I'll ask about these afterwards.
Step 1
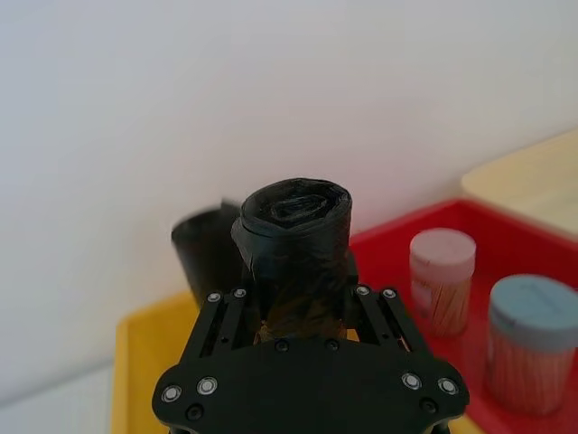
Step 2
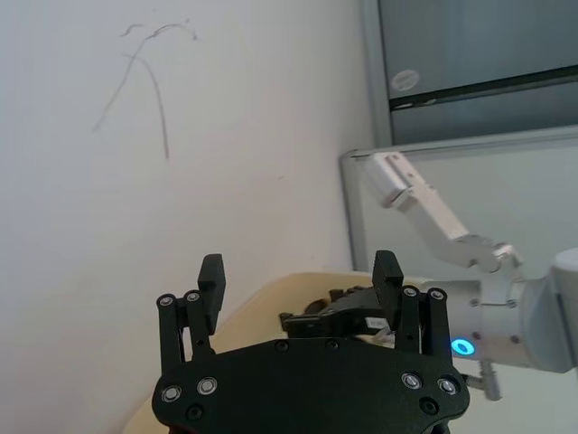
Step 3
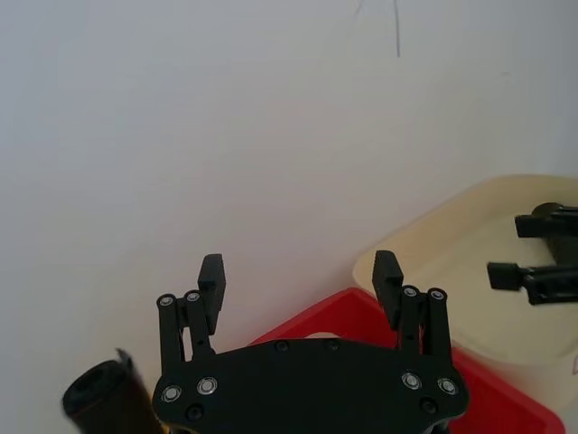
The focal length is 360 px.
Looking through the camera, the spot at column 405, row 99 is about 16.6 inches away.
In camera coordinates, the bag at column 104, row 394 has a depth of 9.9 inches.
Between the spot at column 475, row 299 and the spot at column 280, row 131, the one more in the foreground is the spot at column 280, row 131.
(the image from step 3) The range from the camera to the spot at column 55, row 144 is 10.9 inches.
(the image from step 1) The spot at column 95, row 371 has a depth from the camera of 13.8 inches.
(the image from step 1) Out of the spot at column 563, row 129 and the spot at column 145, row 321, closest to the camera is the spot at column 145, row 321.
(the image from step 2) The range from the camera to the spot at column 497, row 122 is 36.2 inches.
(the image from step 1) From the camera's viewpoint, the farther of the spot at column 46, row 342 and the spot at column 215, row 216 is the spot at column 46, row 342.
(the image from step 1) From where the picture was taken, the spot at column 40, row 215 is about 10.6 inches away.
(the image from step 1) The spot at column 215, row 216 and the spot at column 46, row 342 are 8.9 inches apart.
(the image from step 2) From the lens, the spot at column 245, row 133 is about 17.4 inches away.
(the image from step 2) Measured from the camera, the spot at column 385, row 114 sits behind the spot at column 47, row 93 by 28.9 inches.
